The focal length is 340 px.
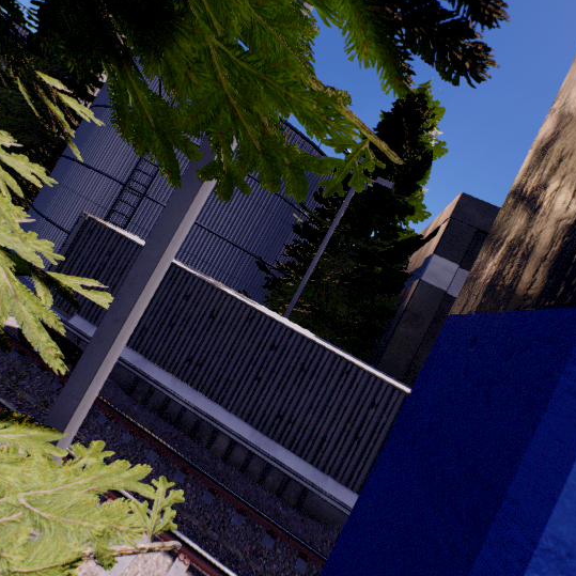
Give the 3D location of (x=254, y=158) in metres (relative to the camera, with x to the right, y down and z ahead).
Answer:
(-0.16, -0.62, 1.59)

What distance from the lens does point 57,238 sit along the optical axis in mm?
15090

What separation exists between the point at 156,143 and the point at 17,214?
223 cm

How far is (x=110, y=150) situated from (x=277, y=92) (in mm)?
17194

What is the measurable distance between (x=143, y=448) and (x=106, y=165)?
12.8m

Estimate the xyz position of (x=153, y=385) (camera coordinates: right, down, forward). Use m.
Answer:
(-3.21, 2.28, 8.12)

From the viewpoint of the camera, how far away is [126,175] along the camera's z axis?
14821 mm

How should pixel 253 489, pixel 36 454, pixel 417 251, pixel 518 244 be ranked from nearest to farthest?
pixel 518 244
pixel 36 454
pixel 253 489
pixel 417 251

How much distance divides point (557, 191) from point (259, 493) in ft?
31.7

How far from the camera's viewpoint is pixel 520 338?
96 cm

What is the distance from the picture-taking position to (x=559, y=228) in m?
1.04

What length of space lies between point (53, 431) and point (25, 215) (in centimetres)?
314

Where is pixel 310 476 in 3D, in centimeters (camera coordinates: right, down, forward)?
(46, 398, 757)

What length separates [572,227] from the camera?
0.98m

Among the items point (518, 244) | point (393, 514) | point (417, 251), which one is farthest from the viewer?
point (417, 251)

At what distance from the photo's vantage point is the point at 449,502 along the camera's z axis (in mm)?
916

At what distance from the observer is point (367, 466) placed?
7628 mm

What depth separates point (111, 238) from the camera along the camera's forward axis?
8926 mm

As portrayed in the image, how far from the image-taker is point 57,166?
1736cm

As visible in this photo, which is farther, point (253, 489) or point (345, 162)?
point (253, 489)

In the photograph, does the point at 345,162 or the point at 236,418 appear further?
the point at 236,418

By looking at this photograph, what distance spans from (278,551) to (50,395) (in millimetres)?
6225

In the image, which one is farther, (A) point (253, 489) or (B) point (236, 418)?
(A) point (253, 489)
